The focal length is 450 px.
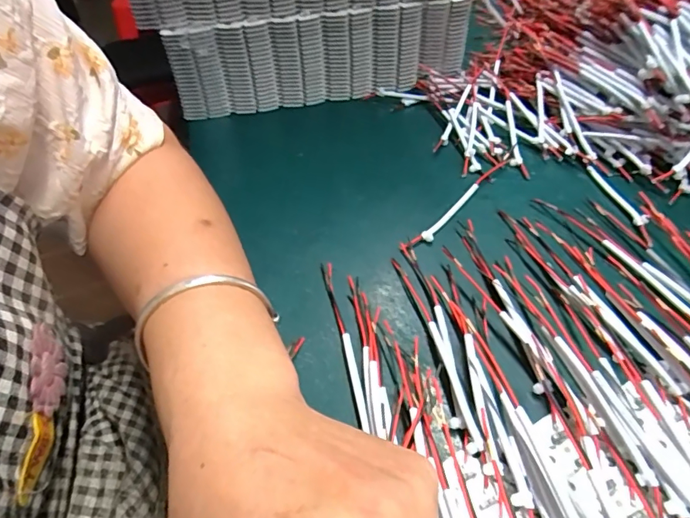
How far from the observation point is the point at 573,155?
372mm

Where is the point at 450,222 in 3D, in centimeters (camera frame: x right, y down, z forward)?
(7.7, -2.6, 33.1)

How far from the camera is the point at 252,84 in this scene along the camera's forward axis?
1.483 feet

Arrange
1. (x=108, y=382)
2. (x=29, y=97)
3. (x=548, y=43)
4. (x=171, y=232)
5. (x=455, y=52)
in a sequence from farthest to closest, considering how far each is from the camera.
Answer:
(x=455, y=52) > (x=548, y=43) > (x=108, y=382) > (x=171, y=232) > (x=29, y=97)

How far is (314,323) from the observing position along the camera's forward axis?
0.278 meters

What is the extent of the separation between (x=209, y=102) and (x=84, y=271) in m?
0.200

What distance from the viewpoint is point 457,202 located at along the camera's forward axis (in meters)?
0.346

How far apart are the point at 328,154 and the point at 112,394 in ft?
0.852

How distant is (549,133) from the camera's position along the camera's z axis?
1.272 feet

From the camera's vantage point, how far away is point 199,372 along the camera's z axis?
174mm

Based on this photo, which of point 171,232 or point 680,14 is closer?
point 171,232

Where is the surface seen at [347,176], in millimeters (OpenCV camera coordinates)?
(2, -71, 389)

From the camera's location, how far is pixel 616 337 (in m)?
0.245

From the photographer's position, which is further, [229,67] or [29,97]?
[229,67]

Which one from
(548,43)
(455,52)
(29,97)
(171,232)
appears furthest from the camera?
(455,52)

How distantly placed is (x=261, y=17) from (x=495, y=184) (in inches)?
10.37

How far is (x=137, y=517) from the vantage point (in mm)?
251

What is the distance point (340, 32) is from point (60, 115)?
297 mm

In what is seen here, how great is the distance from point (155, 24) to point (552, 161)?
0.372 meters

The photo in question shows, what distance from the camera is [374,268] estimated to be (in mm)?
306

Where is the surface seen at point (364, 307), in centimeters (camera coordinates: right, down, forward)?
(1.2, 3.0, 28.0)

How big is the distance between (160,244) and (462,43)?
0.400m

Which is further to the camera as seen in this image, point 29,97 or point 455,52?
point 455,52
